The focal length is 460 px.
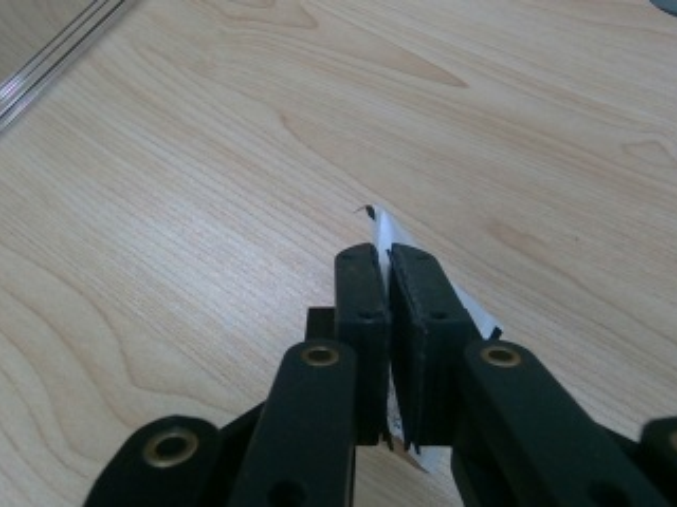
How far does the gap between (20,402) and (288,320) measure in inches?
3.48

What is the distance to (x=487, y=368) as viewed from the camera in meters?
0.069

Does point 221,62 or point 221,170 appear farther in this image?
point 221,62

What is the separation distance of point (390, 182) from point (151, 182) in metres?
0.091

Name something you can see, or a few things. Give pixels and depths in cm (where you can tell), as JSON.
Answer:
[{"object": "table", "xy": [572, 178], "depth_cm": 16.7}, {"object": "packet", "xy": [381, 227]}]

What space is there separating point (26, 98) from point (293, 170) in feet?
0.406

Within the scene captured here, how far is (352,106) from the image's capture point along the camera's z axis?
0.185 metres

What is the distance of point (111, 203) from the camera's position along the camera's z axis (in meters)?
0.172

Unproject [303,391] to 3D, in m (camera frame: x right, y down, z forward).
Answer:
(-0.005, 0.019, 0.064)

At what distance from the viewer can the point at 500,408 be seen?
6.0 centimetres

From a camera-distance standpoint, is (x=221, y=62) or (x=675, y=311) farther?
(x=221, y=62)

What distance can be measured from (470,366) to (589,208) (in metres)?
0.120

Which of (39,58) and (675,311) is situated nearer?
(675,311)

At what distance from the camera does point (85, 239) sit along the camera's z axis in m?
0.167

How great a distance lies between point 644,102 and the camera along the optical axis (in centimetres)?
17.9

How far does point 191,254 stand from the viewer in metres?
0.162

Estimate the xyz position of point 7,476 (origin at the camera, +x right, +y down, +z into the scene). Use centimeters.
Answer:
(-9.9, 6.6, 13.6)

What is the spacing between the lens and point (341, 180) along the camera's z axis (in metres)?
0.171
